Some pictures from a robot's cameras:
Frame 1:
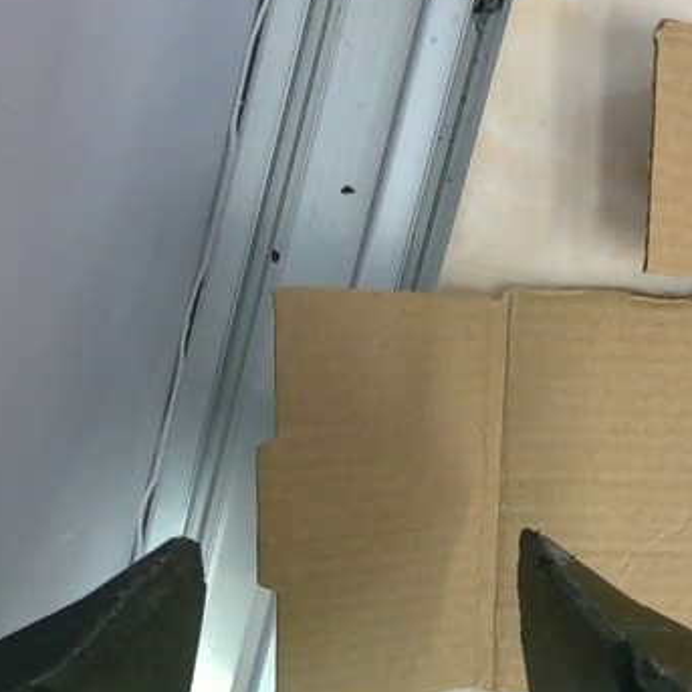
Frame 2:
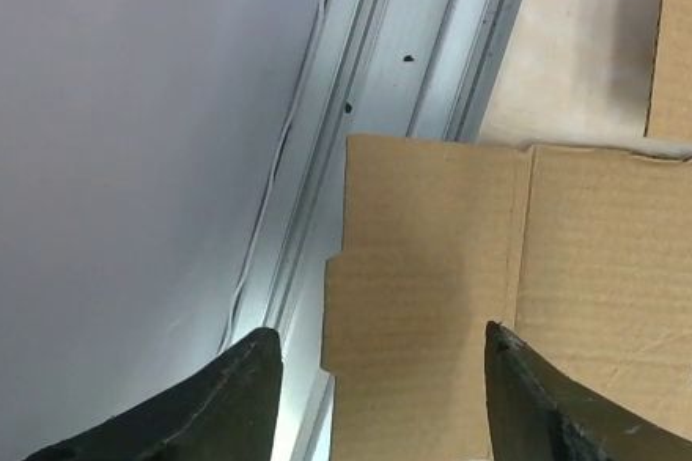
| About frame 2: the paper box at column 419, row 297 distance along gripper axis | 1 centimeter |
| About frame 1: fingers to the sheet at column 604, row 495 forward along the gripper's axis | 2 centimeters |
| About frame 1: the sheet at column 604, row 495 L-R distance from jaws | right 5 centimeters |
